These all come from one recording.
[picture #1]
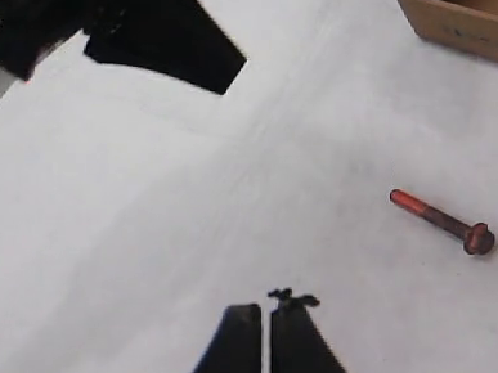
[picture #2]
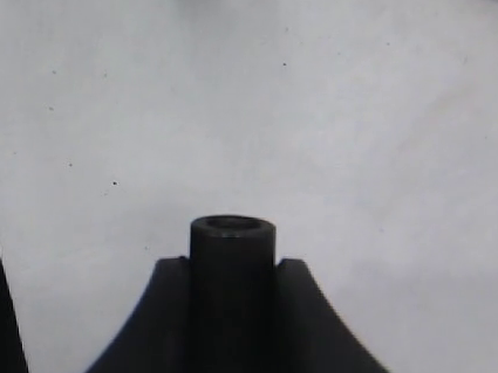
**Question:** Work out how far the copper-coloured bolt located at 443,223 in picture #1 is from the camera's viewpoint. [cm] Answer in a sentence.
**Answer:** The distance between the lens and the copper-coloured bolt located at 443,223 in picture #1 is 39.5 centimetres.

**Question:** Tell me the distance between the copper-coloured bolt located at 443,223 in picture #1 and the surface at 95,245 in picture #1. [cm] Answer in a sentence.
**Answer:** Between the copper-coloured bolt located at 443,223 in picture #1 and the surface at 95,245 in picture #1, the distance is 31.2 centimetres.

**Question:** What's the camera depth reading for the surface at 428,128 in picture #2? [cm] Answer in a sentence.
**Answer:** In camera coordinates, the surface at 428,128 in picture #2 has a depth of 30.7 centimetres.

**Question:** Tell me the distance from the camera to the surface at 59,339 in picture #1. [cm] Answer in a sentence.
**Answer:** The distance between the lens and the surface at 59,339 in picture #1 is 54.3 centimetres.

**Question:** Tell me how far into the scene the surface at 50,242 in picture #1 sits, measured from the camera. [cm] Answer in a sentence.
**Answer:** In camera coordinates, the surface at 50,242 in picture #1 has a depth of 60.1 centimetres.

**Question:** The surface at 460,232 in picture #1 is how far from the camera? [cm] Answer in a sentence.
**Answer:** The estimated depth of the surface at 460,232 in picture #1 from the camera is 38.7 centimetres.

